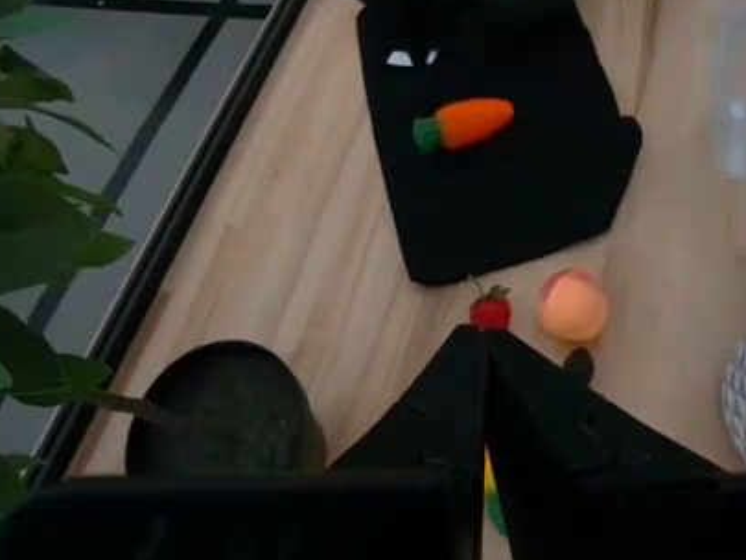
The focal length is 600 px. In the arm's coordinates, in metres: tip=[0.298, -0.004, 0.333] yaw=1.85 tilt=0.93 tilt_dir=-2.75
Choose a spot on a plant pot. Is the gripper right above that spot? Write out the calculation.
Plant pot: pixel (223, 406)
Where the gripper would land: (527, 558)
Error right in the image ≈ -0.189 m
Error up in the image ≈ 0.087 m
Image right, in the arm's axes = (cos(yaw), sin(yaw)) = (cos(1.85), sin(1.85)) = (-0.276, 0.961)
Image up, in the arm's axes = (-sin(yaw), cos(yaw)) = (-0.961, -0.276)
Move = error right × image right + error up × image up = -0.189 × (-0.276, 0.961) + 0.087 × (-0.961, -0.276) = (-0.031, -0.206) m
Goal = tip + move = (0.298, -0.004) + (-0.031, -0.206) = (0.267, -0.210) m
Distance to move = √((-0.031)² + (-0.206)²) = 0.208 m
Lined up (within 0.02 m)? 0.208 ≥ 0.02, so no
